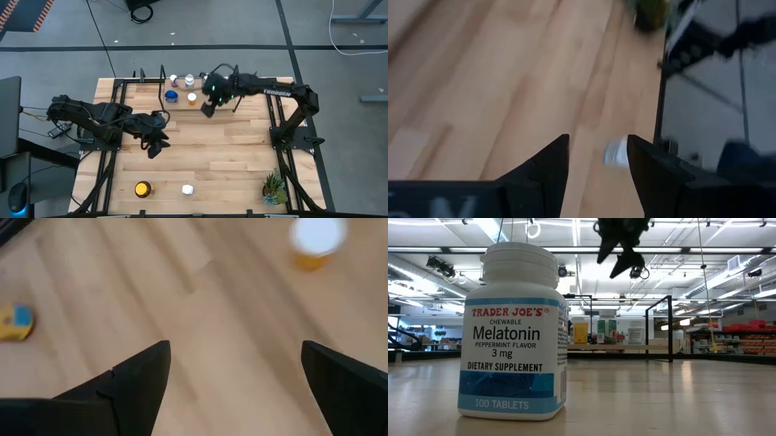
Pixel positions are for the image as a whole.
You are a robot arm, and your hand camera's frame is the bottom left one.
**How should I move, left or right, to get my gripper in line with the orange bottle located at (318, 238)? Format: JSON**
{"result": "right"}

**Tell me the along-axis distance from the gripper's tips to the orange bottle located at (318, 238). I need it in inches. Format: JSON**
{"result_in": 5.2}

